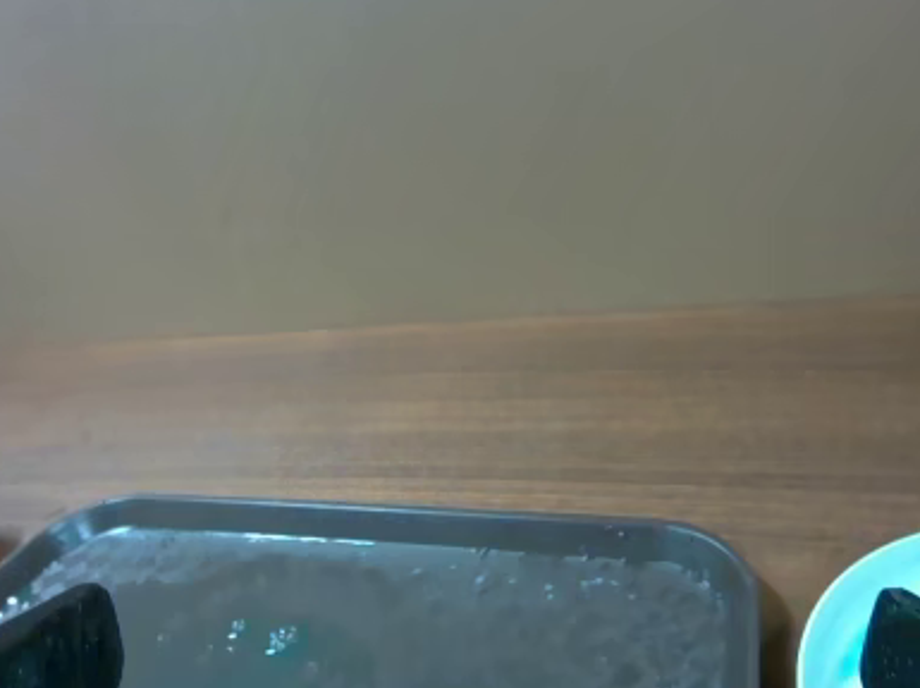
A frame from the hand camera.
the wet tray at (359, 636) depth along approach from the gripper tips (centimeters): 19.2
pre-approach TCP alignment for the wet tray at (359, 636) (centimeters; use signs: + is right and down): -6.2, 19.8
